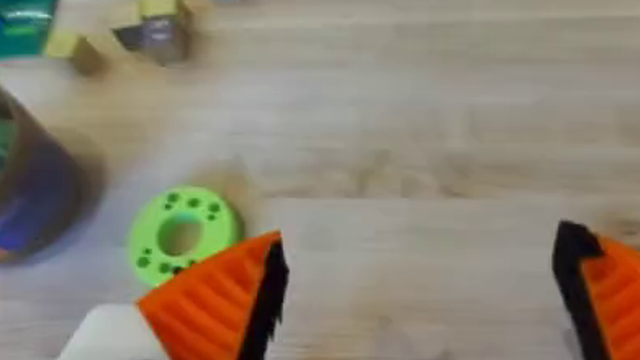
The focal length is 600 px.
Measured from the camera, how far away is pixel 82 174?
58.8 centimetres

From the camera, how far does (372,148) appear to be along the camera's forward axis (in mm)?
534

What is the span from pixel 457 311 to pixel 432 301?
21 mm

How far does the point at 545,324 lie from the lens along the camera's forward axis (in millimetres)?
430

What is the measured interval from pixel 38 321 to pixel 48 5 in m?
0.35

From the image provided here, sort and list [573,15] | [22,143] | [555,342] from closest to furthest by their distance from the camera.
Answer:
[555,342] → [22,143] → [573,15]

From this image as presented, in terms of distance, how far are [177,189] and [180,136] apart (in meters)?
0.07

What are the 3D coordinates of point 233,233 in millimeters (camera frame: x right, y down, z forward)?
(-69, 44, 502)

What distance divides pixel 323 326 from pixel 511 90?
0.27 metres

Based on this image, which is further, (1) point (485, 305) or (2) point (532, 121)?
(2) point (532, 121)

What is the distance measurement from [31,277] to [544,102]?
0.47m

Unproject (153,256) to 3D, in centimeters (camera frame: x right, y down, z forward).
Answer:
(-13.3, 6.2, 50.6)

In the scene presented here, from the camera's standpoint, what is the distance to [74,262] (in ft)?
1.79

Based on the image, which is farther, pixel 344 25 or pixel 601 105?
pixel 344 25

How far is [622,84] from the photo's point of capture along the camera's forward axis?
0.51m

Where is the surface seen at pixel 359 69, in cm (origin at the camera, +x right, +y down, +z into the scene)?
(3.8, -10.5, 57.6)

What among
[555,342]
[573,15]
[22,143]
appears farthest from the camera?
[573,15]

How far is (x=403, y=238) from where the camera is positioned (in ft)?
1.60

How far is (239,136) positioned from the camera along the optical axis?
22.43 inches

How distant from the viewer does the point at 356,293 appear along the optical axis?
1.560 ft

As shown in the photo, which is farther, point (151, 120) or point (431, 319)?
point (151, 120)

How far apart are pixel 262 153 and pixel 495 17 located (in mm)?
259

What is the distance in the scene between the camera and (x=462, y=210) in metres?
0.49
